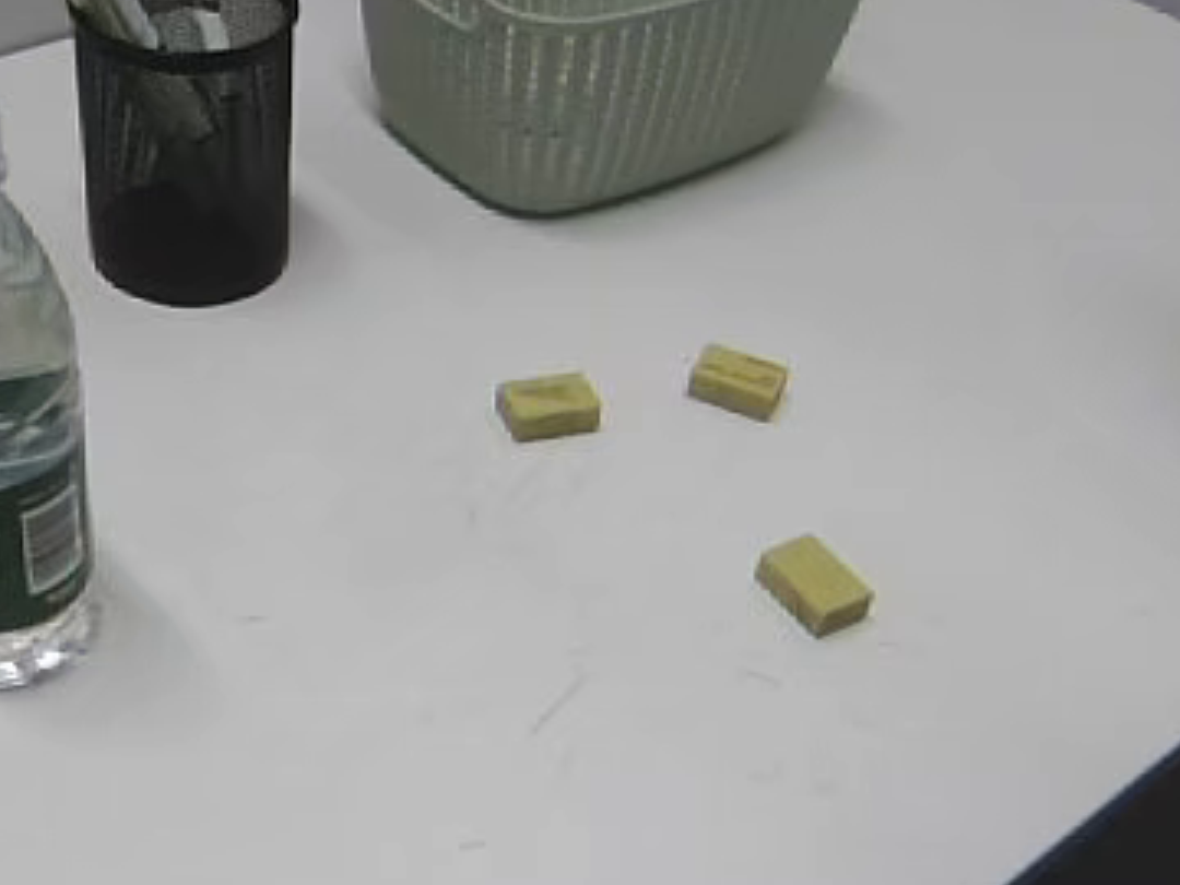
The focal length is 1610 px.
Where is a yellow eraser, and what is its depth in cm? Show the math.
Pixel: (821, 591)
Endpoints: (777, 549), (851, 623)
Apparent size = √((851 - 777)² + (623 - 549)²) = 105 px
Actual size ≈ 3.3 cm
Distance from the camera = focal length × actual size / apparent size = 1610 × 3.3 / 105 = 50.6 cm
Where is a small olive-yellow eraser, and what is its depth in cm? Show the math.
Pixel: (732, 378)
Endpoints: (693, 367), (780, 396)
Apparent size = √((780 - 693)² + (396 - 367)²) = 92 px
Actual size ≈ 3.3 cm
Distance from the camera = focal length × actual size / apparent size = 1610 × 3.3 / 92 = 57.8 cm
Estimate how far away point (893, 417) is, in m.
0.60
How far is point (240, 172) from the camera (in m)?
0.59
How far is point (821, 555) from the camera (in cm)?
52.4
